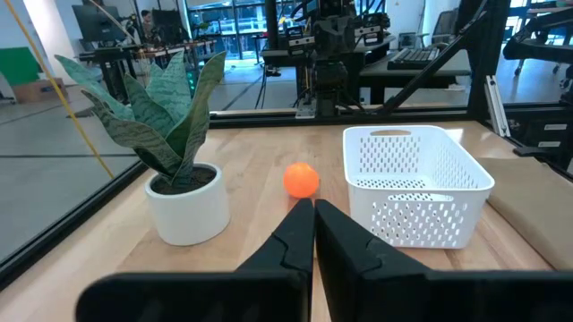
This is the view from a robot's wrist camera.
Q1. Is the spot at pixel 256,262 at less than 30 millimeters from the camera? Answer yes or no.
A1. no

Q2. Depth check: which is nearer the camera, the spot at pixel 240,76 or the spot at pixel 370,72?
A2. spot at pixel 370,72

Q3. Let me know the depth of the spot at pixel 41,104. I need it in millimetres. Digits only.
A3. 5057

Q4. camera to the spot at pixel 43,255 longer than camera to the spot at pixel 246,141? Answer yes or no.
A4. no

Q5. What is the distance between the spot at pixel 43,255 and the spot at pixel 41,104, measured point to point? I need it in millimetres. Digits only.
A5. 6301

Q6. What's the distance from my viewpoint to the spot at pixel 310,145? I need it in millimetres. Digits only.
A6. 627

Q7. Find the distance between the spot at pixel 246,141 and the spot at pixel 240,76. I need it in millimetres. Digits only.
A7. 4326

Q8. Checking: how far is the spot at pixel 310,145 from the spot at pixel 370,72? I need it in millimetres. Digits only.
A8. 520

